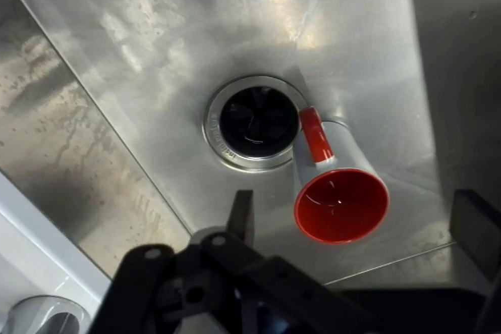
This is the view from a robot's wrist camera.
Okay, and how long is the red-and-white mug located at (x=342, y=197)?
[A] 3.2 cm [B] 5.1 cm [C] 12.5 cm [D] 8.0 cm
[C] 12.5 cm
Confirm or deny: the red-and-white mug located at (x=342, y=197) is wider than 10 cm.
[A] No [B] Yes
[A] No
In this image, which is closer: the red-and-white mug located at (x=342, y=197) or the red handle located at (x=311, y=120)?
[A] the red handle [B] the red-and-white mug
[A] the red handle
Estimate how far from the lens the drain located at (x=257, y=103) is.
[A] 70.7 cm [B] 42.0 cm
[B] 42.0 cm
